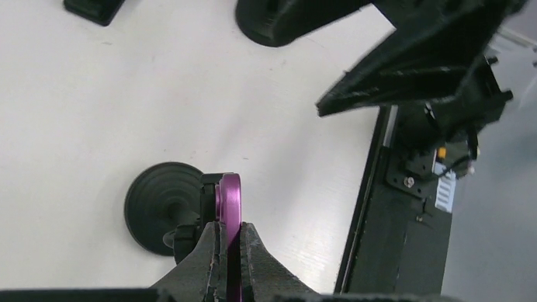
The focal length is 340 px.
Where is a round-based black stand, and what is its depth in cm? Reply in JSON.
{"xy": [163, 199], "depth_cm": 42.1}
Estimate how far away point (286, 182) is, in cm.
46.7
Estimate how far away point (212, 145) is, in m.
0.463
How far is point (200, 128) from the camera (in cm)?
46.7
